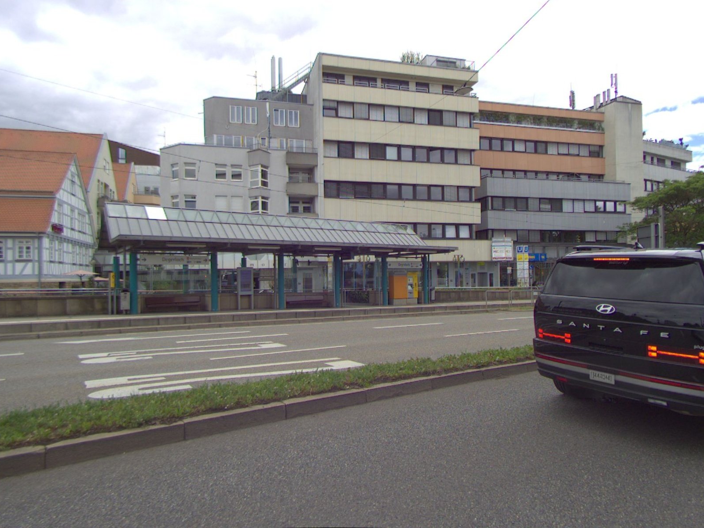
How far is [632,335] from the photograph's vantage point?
3742mm

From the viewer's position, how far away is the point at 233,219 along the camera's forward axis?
22.5m

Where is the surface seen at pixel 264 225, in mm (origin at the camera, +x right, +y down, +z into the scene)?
(-4751, -2009, 23208)

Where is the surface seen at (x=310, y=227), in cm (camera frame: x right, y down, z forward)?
(-240, -203, 2504)

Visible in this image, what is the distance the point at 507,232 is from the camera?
53283 mm

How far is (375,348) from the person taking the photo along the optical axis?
889 cm

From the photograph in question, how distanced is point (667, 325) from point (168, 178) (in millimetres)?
41964

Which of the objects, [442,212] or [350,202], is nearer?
[350,202]

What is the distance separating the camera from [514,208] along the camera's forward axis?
53.3 meters

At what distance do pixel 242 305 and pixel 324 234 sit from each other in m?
6.30

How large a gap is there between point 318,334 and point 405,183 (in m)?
35.0

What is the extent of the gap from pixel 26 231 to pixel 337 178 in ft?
83.6

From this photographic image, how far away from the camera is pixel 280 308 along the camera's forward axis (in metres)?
21.8

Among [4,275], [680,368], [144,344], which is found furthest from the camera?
[4,275]

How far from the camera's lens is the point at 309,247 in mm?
23074

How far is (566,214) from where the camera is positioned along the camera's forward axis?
182ft

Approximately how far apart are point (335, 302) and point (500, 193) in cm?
3591

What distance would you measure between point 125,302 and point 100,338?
6.28m

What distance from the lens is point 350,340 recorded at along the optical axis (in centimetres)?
1039

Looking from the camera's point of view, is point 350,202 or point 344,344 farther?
point 350,202

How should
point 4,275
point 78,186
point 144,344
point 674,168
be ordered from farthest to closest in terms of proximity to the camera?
point 674,168
point 78,186
point 4,275
point 144,344

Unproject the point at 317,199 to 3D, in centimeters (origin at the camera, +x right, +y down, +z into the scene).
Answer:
(-335, -607, 4202)

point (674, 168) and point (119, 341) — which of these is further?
point (674, 168)
